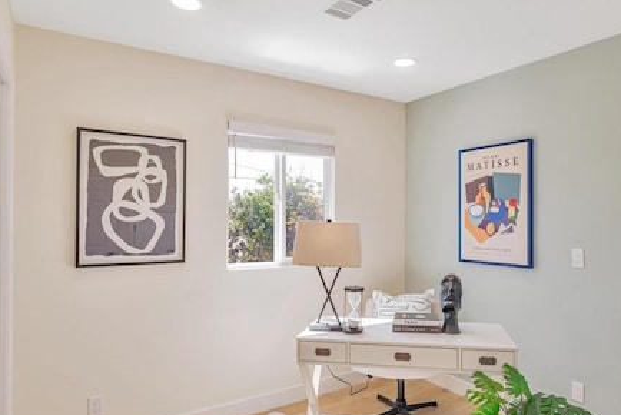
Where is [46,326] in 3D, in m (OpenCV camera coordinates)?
(-1.42, 0.66, 2.54)

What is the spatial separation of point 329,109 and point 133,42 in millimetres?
1420

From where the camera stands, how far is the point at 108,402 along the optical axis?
8.73 ft

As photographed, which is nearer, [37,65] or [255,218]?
[37,65]

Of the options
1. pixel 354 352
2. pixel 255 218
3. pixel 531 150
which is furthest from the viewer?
pixel 255 218

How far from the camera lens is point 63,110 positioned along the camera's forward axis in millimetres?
2625

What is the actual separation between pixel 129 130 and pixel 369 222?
1.89 meters

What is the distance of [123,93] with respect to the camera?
2.79m

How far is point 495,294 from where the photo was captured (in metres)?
2.99

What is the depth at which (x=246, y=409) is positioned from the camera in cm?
306

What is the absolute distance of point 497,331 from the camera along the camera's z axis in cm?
229

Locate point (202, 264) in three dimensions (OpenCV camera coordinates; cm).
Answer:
(-70, 38, 298)

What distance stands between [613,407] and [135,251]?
2.92m

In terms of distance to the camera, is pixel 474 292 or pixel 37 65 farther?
pixel 474 292

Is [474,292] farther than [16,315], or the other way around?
[474,292]

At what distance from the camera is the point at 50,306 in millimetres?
2548

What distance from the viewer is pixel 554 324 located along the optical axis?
8.45 ft

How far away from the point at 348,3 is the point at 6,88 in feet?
5.28

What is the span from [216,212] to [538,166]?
7.08 ft

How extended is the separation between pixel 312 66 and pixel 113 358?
2.23 metres

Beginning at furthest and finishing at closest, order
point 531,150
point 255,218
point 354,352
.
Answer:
point 255,218 → point 531,150 → point 354,352

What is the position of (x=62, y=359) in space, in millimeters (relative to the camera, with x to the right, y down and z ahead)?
(-1358, 852, 2561)

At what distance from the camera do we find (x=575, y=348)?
244 centimetres
